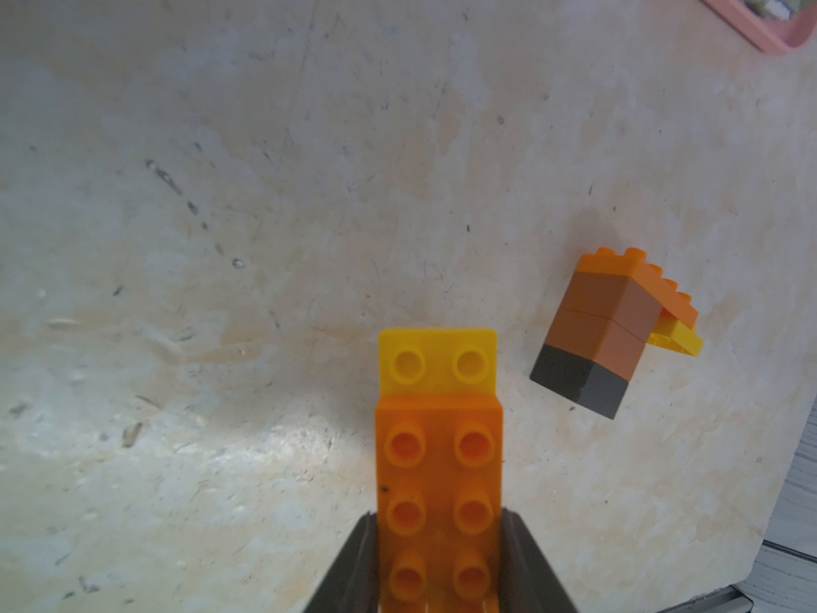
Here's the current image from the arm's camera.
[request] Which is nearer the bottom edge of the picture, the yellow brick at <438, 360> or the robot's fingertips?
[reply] The robot's fingertips.
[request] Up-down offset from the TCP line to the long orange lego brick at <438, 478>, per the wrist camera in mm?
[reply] Up 24 millimetres.
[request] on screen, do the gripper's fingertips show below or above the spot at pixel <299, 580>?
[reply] Above.
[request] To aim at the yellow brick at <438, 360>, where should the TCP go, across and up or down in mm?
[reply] Left 2 millimetres; up 44 millimetres.
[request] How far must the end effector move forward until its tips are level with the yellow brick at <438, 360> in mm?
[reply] 7 millimetres.
